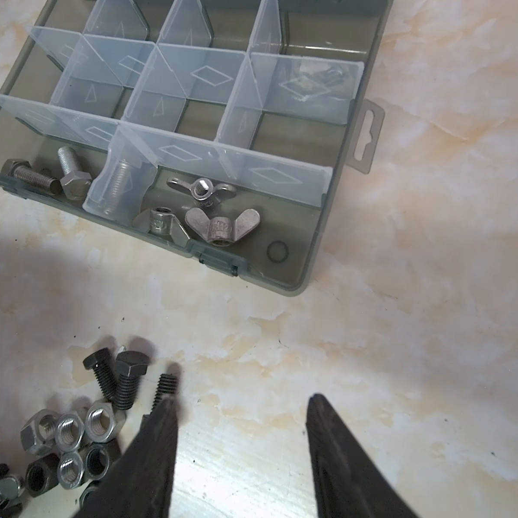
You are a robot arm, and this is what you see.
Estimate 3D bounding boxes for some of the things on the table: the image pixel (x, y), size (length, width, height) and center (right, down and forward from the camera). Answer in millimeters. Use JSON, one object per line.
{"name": "black bolt", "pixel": [130, 366], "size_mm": [36, 19, 22], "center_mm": [-89, 80, 203]}
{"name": "metal hex nut", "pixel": [130, 363], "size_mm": [18, 13, 22], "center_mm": [-87, 68, 205]}
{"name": "black bolt", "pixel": [99, 361], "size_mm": [34, 14, 18], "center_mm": [-111, 79, 210]}

